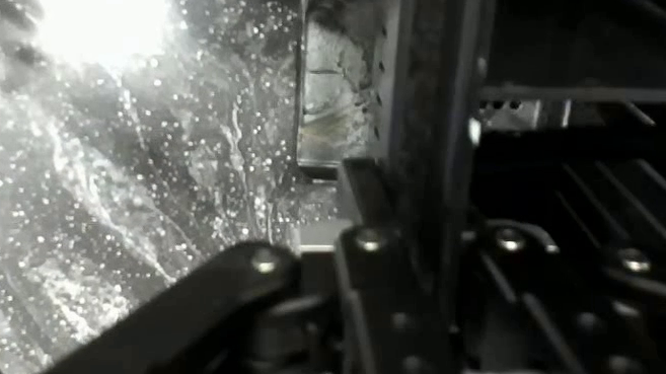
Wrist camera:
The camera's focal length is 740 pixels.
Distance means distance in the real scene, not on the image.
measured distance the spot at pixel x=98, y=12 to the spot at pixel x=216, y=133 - 5.4 centimeters
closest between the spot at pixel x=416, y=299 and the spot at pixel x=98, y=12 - the spot at pixel x=416, y=299
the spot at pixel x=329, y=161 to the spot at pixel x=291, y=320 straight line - 13.2 centimeters
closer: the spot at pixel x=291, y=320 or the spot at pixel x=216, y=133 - the spot at pixel x=291, y=320
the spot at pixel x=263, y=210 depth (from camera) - 25.7 centimeters
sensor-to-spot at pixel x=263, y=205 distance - 25.6 centimeters
